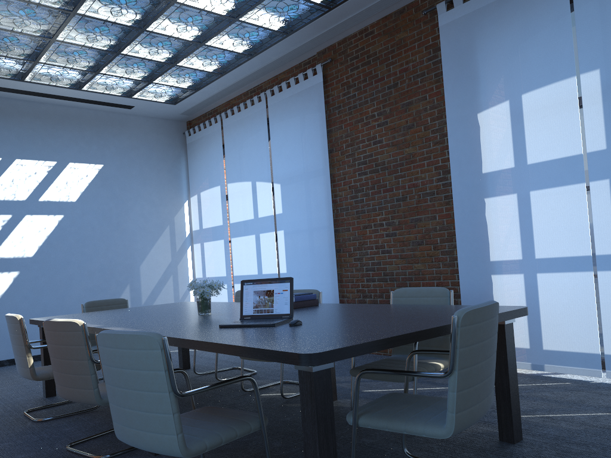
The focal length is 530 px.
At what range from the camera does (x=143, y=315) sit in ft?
15.9

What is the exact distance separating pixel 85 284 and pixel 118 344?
670cm

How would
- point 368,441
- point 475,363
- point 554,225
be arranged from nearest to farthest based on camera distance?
1. point 475,363
2. point 368,441
3. point 554,225

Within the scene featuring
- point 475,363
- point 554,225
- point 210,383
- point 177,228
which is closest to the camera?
point 475,363

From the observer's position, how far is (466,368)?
2.35 metres

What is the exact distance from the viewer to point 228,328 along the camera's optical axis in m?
3.20

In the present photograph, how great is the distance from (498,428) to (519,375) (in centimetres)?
183

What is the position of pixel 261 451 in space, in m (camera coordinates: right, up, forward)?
(-0.28, -1.28, 3.37)

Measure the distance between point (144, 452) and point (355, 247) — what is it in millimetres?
3874

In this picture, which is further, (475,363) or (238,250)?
(238,250)

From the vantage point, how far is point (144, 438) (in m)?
2.40

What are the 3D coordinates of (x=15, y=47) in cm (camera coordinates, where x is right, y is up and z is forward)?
(-348, 243, 634)

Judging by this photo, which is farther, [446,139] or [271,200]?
[271,200]

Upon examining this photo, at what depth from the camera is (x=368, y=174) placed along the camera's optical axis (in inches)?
255

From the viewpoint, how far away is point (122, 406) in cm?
248

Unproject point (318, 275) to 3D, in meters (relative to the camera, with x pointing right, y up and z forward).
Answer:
(0.17, -0.35, 7.14)

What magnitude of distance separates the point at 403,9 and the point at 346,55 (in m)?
0.95

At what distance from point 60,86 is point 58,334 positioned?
548cm

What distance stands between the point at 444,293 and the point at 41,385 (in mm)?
4754

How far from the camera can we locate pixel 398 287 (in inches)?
244

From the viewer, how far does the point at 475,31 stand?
523cm

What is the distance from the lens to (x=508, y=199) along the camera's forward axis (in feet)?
16.5

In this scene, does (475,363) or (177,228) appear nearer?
(475,363)
